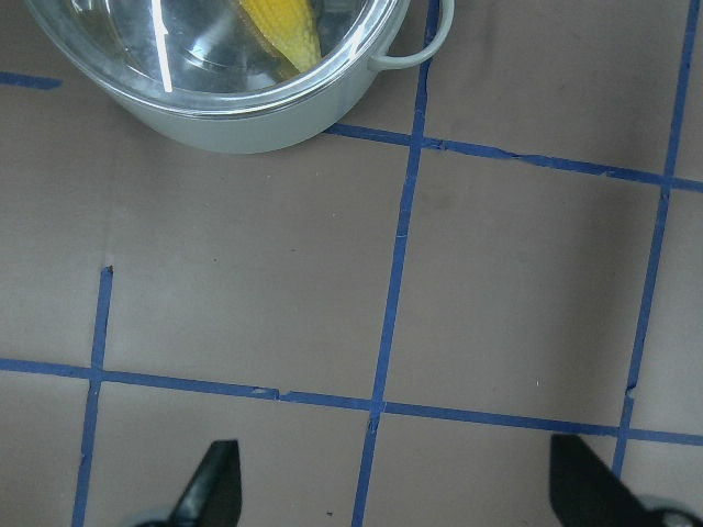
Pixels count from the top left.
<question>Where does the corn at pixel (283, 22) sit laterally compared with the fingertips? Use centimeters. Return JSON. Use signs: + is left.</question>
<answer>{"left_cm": 6}</answer>
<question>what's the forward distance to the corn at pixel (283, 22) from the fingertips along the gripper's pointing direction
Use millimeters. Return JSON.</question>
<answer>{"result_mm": 207}</answer>
